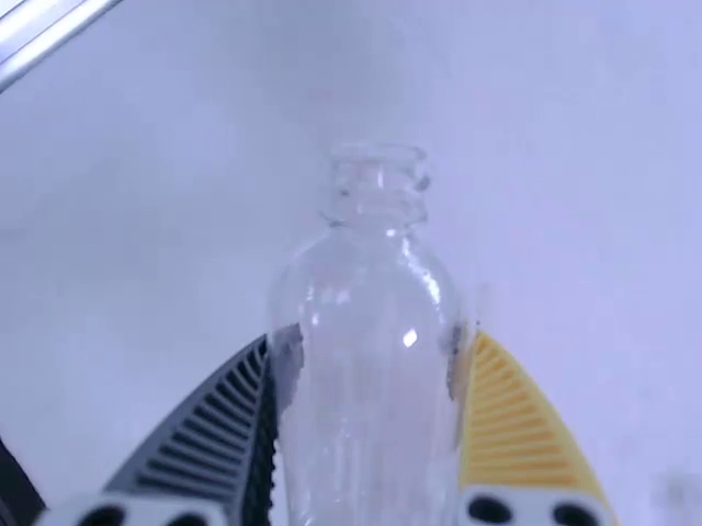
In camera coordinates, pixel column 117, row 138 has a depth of 25.7 cm.
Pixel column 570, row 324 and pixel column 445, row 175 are 9.1 cm apart.
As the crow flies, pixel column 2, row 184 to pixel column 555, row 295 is 28.8 cm.
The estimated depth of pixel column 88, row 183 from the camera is 25.9 cm.
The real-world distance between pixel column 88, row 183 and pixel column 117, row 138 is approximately 2.8 cm.
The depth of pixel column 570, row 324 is 23.0 cm.
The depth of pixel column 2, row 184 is 26.3 cm.
